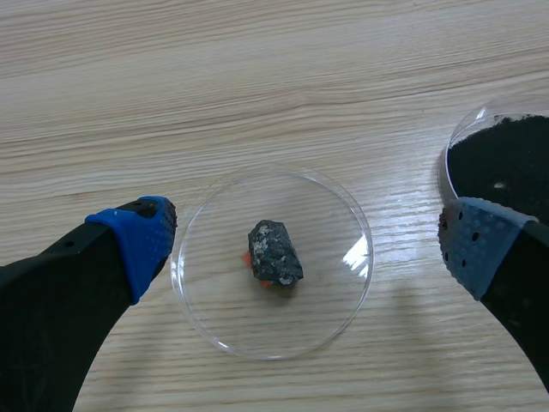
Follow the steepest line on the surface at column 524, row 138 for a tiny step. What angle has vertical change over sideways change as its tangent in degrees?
approximately 3 degrees

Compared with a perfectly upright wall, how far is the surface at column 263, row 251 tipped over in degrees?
approximately 67 degrees

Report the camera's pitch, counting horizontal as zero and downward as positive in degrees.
approximately 63 degrees

